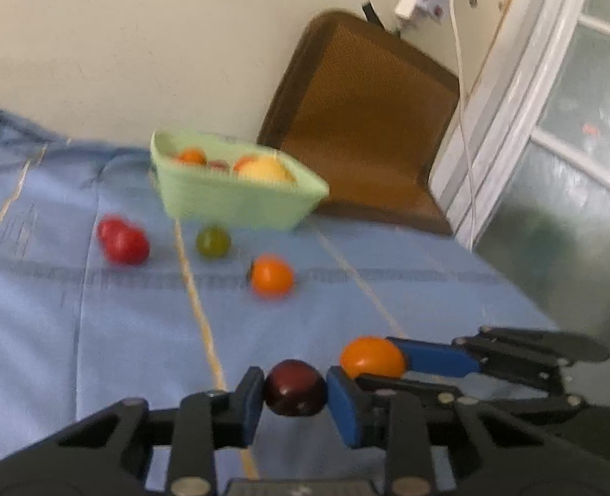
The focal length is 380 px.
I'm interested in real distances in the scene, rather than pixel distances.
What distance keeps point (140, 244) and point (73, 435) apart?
0.17 meters

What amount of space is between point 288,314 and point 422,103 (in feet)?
1.64

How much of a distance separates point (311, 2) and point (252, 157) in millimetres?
236

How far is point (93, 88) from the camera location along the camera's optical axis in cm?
36.6

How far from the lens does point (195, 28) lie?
0.39 m

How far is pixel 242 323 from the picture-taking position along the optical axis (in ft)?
0.74

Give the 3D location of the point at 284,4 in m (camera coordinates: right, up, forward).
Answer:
(-0.025, 0.322, 0.415)

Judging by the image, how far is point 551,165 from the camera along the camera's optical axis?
546 millimetres

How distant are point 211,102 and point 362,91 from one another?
0.724ft

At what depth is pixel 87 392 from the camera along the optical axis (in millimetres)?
140

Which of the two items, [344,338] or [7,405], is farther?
[344,338]

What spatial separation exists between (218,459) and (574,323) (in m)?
0.63

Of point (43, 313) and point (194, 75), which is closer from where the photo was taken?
point (43, 313)

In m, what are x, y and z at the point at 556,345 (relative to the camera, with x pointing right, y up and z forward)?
(0.158, -0.057, 0.190)

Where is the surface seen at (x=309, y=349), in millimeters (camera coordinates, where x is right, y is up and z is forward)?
(3, -62, 224)

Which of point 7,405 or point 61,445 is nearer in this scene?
point 61,445

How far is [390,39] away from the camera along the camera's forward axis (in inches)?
19.21

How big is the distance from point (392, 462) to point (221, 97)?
0.48 m

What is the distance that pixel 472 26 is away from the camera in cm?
56.8

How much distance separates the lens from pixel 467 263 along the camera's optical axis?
1.638 ft

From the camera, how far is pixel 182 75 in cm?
41.6

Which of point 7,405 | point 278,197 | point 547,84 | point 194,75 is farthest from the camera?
point 547,84

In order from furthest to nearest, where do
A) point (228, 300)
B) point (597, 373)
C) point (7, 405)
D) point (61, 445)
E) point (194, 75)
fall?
point (194, 75), point (228, 300), point (597, 373), point (7, 405), point (61, 445)
